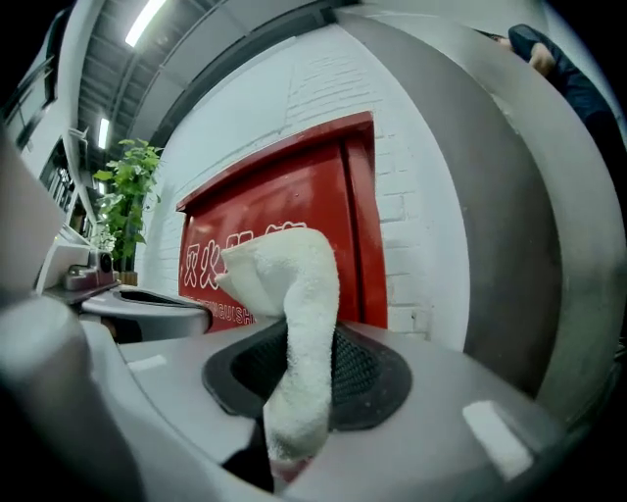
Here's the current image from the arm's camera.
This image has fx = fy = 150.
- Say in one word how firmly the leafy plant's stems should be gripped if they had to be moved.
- gently
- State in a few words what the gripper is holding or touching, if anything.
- a white fuzzy cloth
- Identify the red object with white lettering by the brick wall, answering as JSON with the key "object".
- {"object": "fire extinguisher box"}
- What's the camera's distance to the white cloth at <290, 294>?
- Roughly 3.5 inches from the viewpoint.
